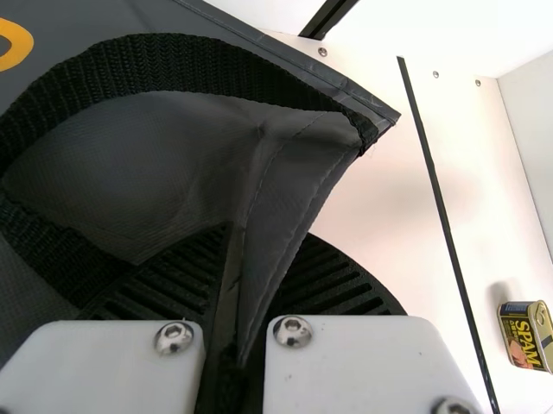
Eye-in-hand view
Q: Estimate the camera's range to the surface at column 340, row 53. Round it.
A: From where the picture was taken, the surface at column 340, row 53 is about 48cm away.
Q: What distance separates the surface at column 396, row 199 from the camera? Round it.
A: The distance between the lens and the surface at column 396, row 199 is 47cm.
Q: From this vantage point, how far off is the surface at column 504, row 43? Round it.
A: The surface at column 504, row 43 has a depth from the camera of 57cm.
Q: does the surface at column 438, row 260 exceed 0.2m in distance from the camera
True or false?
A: True.
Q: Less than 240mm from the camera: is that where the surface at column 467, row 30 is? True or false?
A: False.
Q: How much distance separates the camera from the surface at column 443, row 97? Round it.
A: The surface at column 443, row 97 is at a depth of 59cm.
